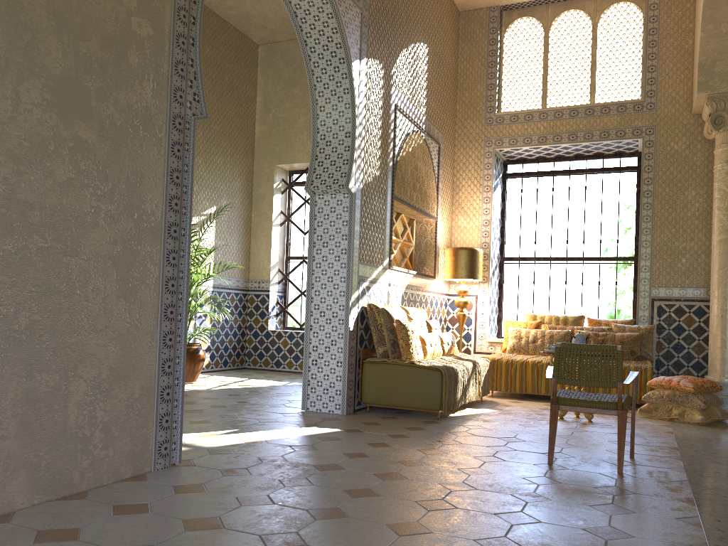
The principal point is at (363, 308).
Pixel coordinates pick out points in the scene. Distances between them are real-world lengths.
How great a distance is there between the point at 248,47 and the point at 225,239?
4.73 metres

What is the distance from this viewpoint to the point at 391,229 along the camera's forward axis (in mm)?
10169

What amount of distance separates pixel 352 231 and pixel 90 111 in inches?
179

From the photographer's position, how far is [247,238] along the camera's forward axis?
1534 cm

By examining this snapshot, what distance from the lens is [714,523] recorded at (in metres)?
4.51

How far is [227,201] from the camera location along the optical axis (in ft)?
47.7

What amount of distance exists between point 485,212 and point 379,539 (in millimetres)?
10093

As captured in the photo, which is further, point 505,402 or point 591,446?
point 505,402

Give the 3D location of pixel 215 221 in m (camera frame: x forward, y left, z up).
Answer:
(14.14, 3.34, 1.95)

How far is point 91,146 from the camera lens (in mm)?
4650

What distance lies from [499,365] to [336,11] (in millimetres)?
6628

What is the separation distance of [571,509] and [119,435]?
3.54 metres

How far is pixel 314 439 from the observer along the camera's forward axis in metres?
7.02

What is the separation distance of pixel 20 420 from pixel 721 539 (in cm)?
472

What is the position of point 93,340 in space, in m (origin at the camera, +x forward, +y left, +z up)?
(4.72, 2.03, -0.25)

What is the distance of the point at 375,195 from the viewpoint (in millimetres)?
9541

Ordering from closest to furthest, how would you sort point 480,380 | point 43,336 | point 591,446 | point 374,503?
point 43,336 < point 374,503 < point 591,446 < point 480,380

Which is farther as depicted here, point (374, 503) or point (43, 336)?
point (374, 503)

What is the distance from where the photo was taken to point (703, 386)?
30.9 ft

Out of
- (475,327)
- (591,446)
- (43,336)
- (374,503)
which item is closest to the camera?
(43,336)

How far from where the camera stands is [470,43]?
13339 millimetres

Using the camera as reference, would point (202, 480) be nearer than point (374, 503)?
No

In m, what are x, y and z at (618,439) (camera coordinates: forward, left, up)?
(6.08, -2.46, -1.27)
